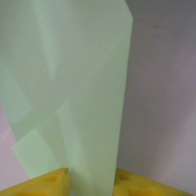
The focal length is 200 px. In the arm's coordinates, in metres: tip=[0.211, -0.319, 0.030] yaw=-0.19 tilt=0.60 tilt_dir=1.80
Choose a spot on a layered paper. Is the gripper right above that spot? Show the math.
Layered paper: pixel (75, 85)
Where the gripper would land: (87, 177)
Offset right in the image ≈ -0.010 m
Offset up in the image ≈ 0.048 m
Image right, in the arm's axes = (cos(yaw), sin(yaw)) = (cos(-0.19), sin(-0.19)) = (0.982, -0.189)
Image up, in the arm's axes = (-sin(yaw), cos(yaw)) = (0.189, 0.982)
Move = offset right * image right + offset up * image up = -0.010 * (0.982, -0.189) + 0.048 * (0.189, 0.982) = (-0.001, 0.049) m
Goal = tip + move = (0.211, -0.319) + (-0.001, 0.049) = (0.210, -0.270) m
Distance to move = sqrt((-0.001)^2 + 0.049^2) = 0.049 m
Lined up (within 0.02 m)? 0.049 >= 0.02, so no
